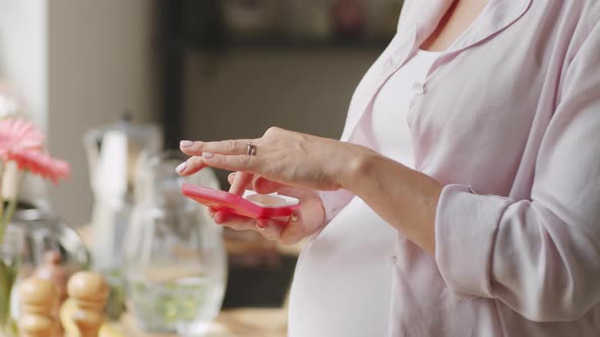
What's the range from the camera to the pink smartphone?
1.22 m.

